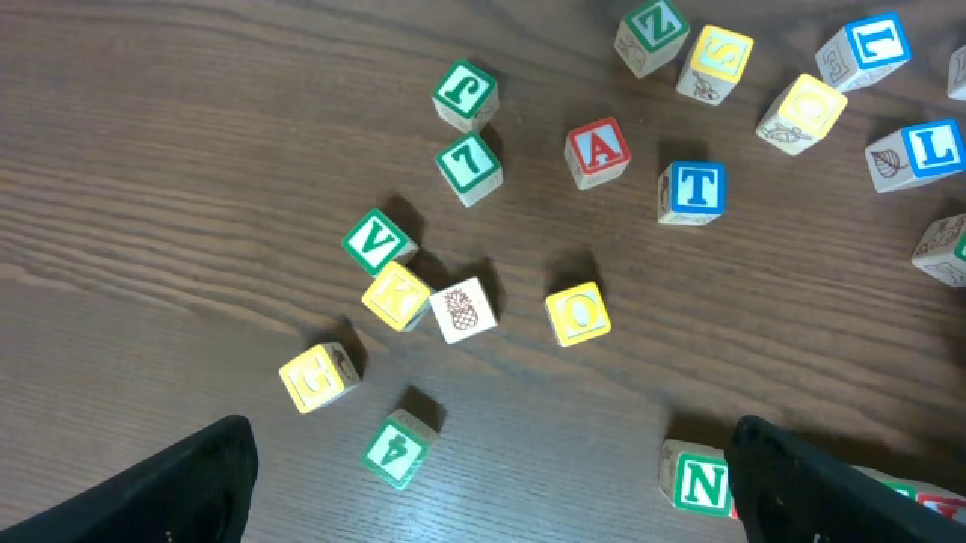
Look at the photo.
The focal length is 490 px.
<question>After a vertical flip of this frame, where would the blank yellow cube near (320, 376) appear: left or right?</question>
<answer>left</answer>
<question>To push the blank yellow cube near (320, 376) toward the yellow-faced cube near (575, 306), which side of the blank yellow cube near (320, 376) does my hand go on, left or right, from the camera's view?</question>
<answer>left</answer>
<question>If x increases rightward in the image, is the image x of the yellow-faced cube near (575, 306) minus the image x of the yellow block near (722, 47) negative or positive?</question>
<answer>negative</answer>
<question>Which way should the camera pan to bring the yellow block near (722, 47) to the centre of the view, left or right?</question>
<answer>right</answer>
